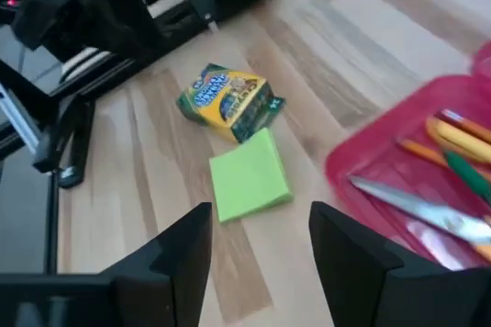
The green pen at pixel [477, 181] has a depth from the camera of 222 mm.
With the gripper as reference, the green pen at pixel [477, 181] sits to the right.
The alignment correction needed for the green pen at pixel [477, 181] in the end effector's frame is 176 mm to the right and 36 mm down.
